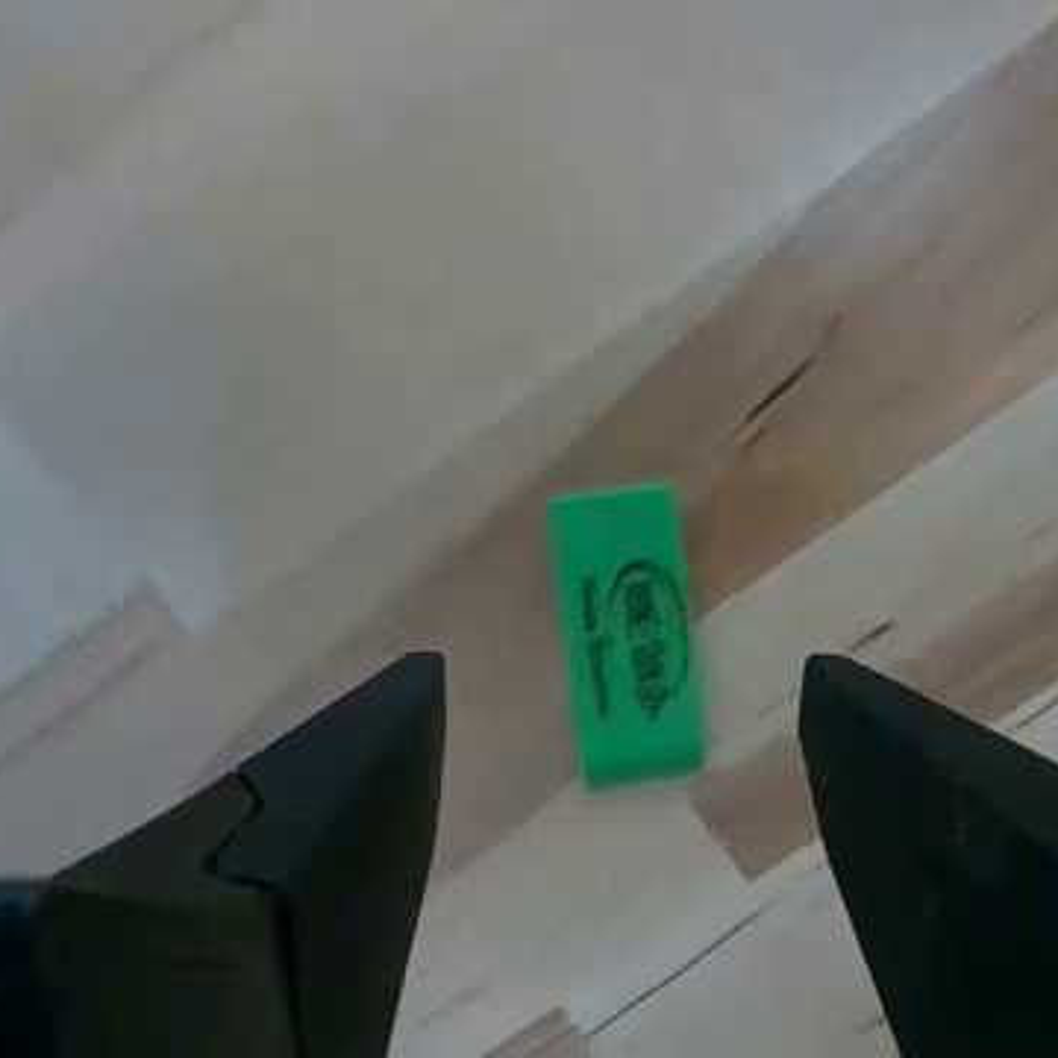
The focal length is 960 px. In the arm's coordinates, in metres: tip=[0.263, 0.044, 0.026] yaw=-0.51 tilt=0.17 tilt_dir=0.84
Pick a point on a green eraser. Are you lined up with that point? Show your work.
Green eraser: pixel (615, 533)
Going straight down, the gripper lands at: (612, 622)
Gap right in the picture ≈ -0.001 m
Gap up in the picture ≈ 0.013 m
Picture right, in the arm's axes = (cos(yaw), sin(yaw)) = (cos(-0.51), sin(-0.51)) = (0.873, -0.488)
Picture up, in the arm's axes = (-sin(yaw), cos(yaw)) = (0.488, 0.873)
Move = gap right × picture right + gap up × picture up = -0.001 × (0.873, -0.488) + 0.013 × (0.488, 0.873) = (0.005, 0.012) m
Goal = tip + move = (0.263, 0.044) + (0.005, 0.012) = (0.268, 0.056) m
Length of the move = √(0.005² + 0.012²) = 0.013 m
Lined up (within 0.02 m)? 0.013 < 0.02, so yes
